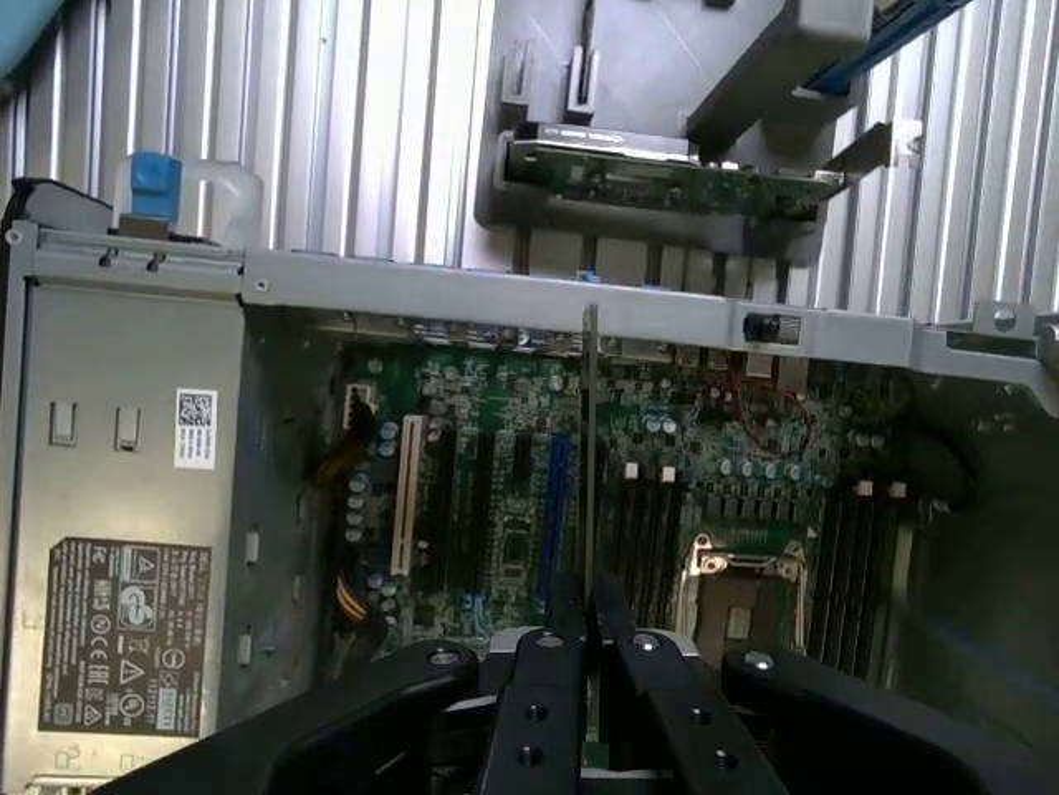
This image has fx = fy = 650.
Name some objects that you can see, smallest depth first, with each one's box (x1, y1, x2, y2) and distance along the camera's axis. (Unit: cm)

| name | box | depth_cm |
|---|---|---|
| blue plastic clip | [129, 152, 182, 224] | 20.7 |
| open metal computer case | [0, 2, 1059, 792] | 21.6 |
| green motherboard | [336, 344, 905, 656] | 37.6 |

